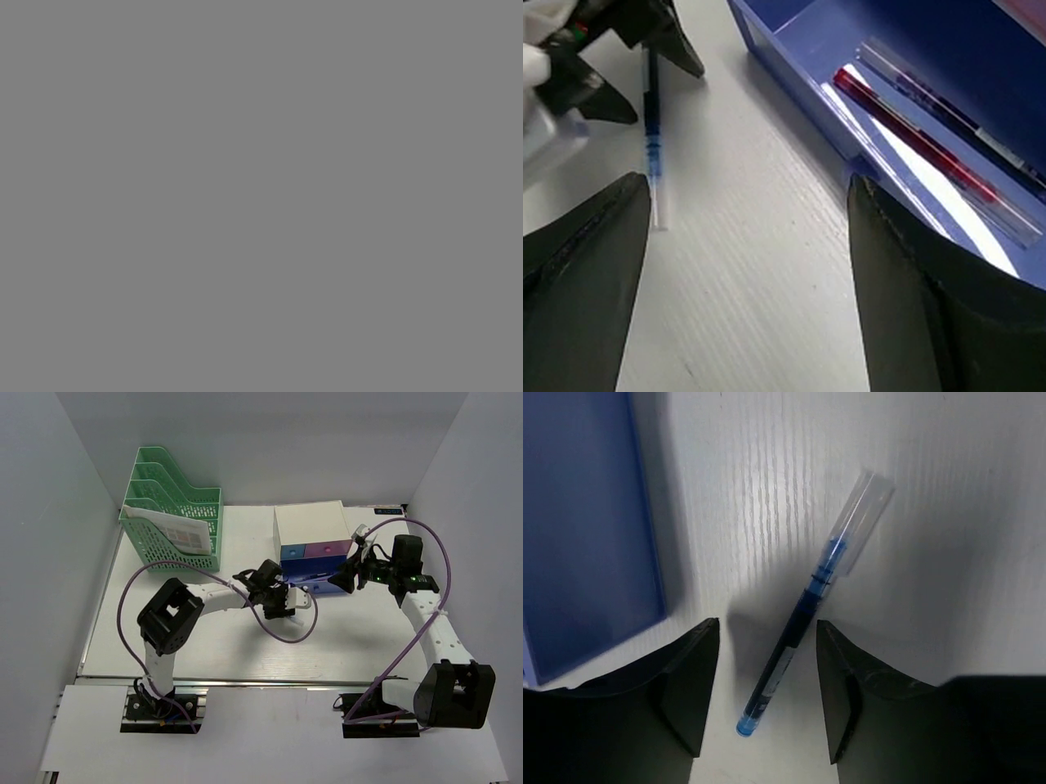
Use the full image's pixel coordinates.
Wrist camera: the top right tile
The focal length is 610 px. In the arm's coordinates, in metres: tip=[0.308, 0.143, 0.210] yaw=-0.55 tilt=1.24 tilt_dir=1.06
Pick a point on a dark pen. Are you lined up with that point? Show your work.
Dark pen: at (968, 129)
Spot straight below the gripper: (800, 277)
Offset right in the picture ≈ 0.097 m
Offset up in the picture ≈ 0.082 m
Picture right, in the arm's axes = (cos(yaw), sin(yaw)) = (cos(-0.55), sin(-0.55)) = (0.853, -0.523)
Picture up, in the arm's axes = (-sin(yaw), cos(yaw)) = (0.523, 0.853)
Move = offset right * picture right + offset up * picture up = 0.097 * (0.853, -0.523) + 0.082 * (0.523, 0.853) = (0.126, 0.019) m
New position = tip + move = (0.308, 0.143) + (0.126, 0.019) = (0.434, 0.162) m
Length of the move = sqrt(0.126^2 + 0.019^2) = 0.127 m
Lined up (within 0.02 m)? 0.127 >= 0.02, so no
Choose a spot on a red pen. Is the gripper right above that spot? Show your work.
Red pen: at (919, 136)
Spot straight below the gripper: (800, 277)
Offset right in the picture ≈ 0.068 m
Offset up in the picture ≈ 0.078 m
Picture right, in the arm's axes = (cos(yaw), sin(yaw)) = (cos(-0.55), sin(-0.55)) = (0.853, -0.523)
Picture up, in the arm's axes = (-sin(yaw), cos(yaw)) = (0.523, 0.853)
Move = offset right * picture right + offset up * picture up = 0.068 * (0.853, -0.523) + 0.078 * (0.523, 0.853) = (0.099, 0.031) m
New position = tip + move = (0.308, 0.143) + (0.099, 0.031) = (0.407, 0.174) m
Length of the move = sqrt(0.099^2 + 0.031^2) = 0.104 m
Lined up (within 0.02 m)? 0.104 >= 0.02, so no
